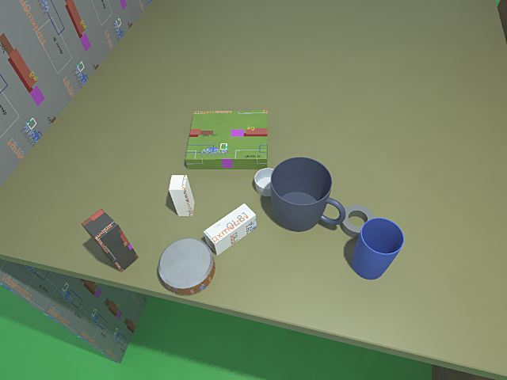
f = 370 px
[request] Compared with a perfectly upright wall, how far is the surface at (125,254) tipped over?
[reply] 0 degrees
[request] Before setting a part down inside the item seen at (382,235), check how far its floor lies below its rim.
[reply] 90mm
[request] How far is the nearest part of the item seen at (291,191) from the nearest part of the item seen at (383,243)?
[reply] 38mm
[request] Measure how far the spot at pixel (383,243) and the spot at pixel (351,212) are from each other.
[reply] 82mm
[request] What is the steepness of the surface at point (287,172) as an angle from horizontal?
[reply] 88 degrees
